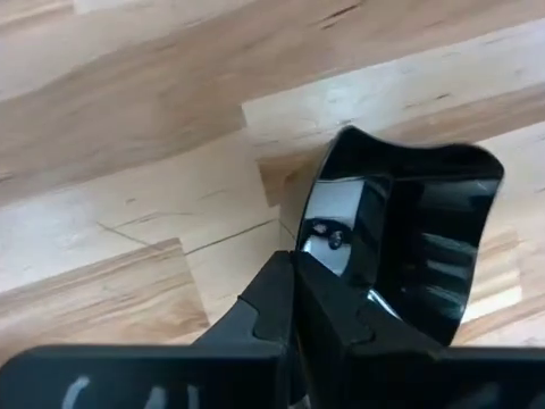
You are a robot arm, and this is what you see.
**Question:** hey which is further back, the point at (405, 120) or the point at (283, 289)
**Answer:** the point at (405, 120)

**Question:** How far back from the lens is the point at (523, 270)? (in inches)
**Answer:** approximately 7.6 in

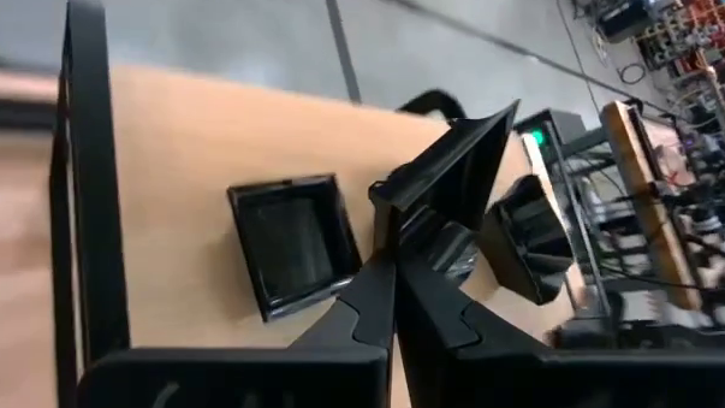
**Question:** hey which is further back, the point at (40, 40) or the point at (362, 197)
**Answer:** the point at (40, 40)

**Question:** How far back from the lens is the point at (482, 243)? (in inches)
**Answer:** approximately 12.4 in

